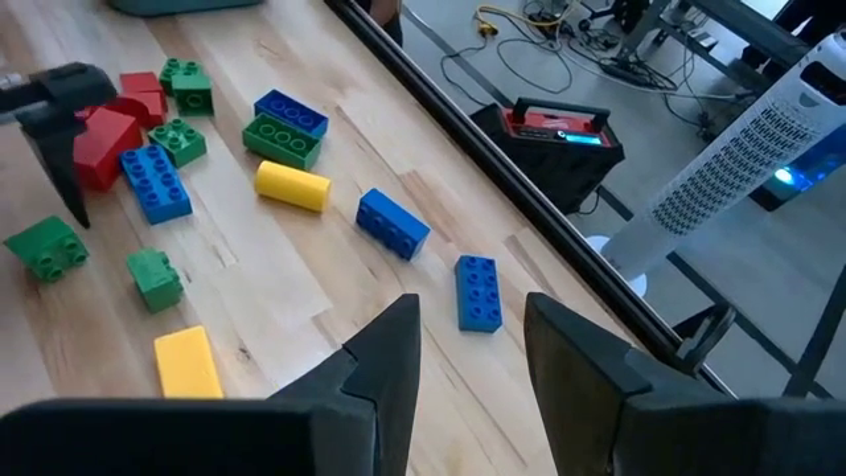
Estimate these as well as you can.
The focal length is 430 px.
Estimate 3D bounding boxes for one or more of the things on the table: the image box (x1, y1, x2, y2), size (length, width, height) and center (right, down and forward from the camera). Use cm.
blue toy brick: [120, 145, 192, 225]; [6.6, 3.2, 2.5]; [-21.6, -4.2, 34.8] cm
blue toy brick: [455, 255, 502, 333]; [6.5, 3.3, 2.3]; [4.6, 5.0, 37.2] cm
yellow cylinder block: [254, 160, 330, 212]; [6.2, 2.2, 2.9]; [-11.4, -4.2, 38.0] cm
blue toy brick: [356, 189, 430, 260]; [6.4, 2.3, 3.3]; [-2.8, -0.8, 38.3] cm
blue toy brick: [254, 90, 328, 139]; [6.9, 3.4, 2.4]; [-13.1, -11.9, 43.3] cm

